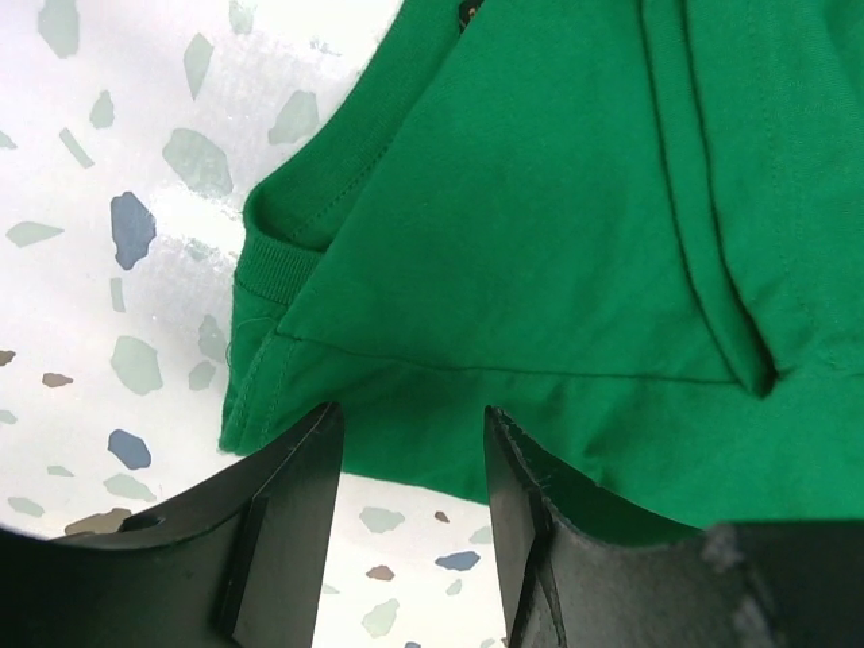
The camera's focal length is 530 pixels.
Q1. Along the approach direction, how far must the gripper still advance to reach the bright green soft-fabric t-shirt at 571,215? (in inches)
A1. Around 1.5in forward.

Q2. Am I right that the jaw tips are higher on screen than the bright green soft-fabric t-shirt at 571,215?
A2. No.

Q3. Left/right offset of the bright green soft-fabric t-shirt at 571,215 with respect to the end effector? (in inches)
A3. It comes to 1.8in to the right.

